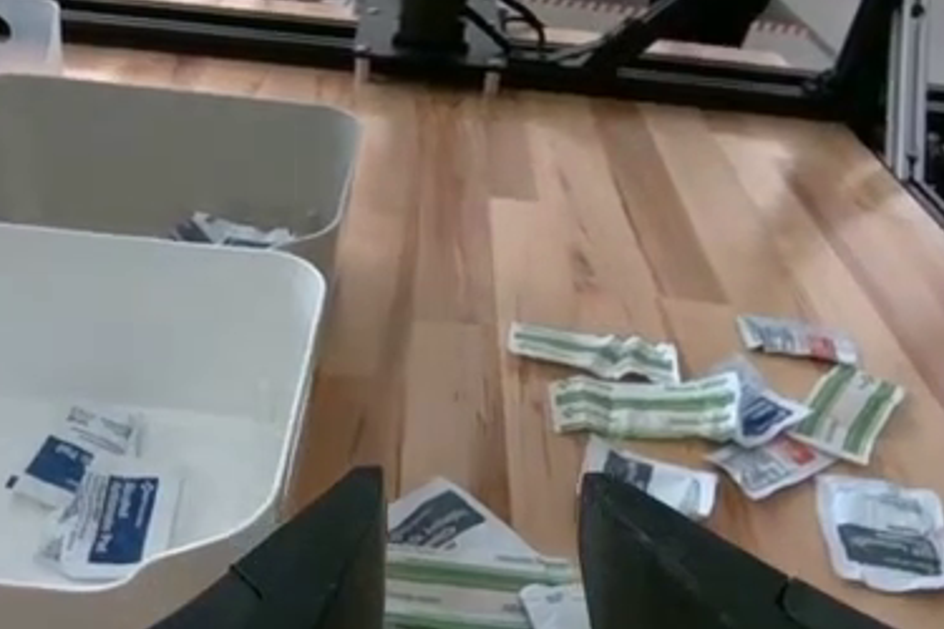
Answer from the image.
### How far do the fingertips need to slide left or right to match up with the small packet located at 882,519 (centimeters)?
It's 17.7 centimeters to the right.

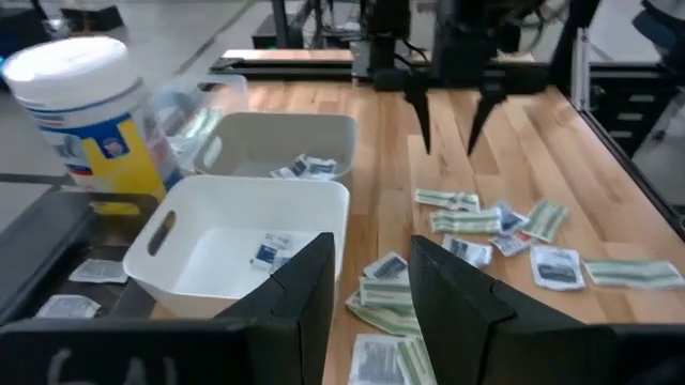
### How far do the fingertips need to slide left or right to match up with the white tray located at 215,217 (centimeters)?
It's 16.8 centimeters to the left.

